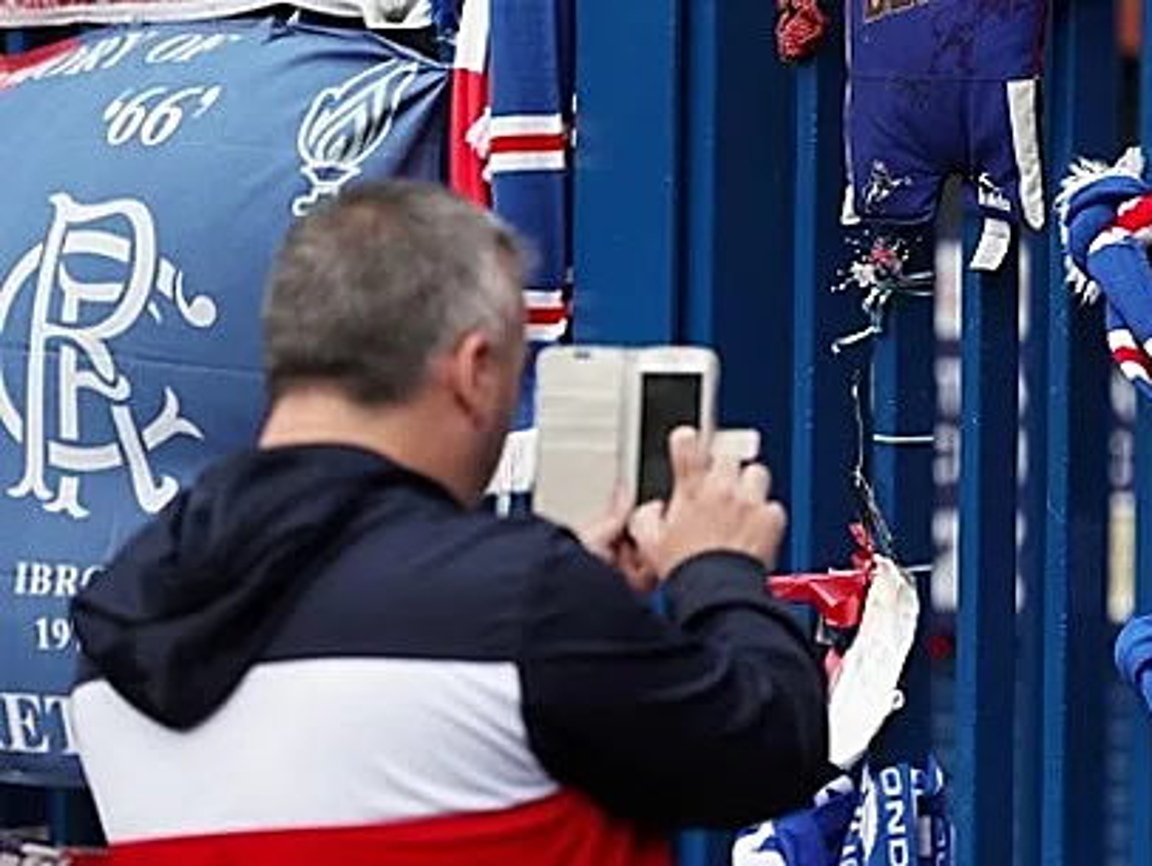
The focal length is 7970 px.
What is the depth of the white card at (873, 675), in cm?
896.1
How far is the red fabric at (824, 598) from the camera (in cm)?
909.4
